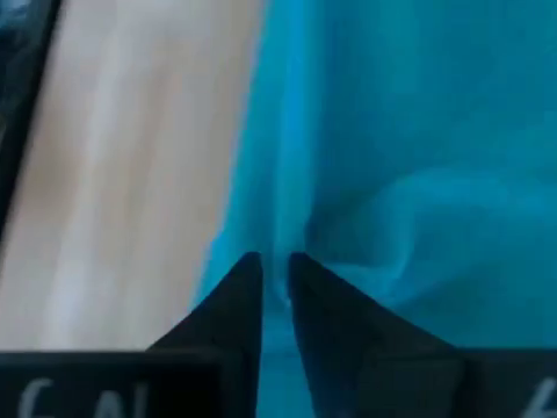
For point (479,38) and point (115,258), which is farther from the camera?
point (115,258)
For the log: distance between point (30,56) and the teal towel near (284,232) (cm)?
20.8
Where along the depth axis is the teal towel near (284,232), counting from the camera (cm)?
14.0
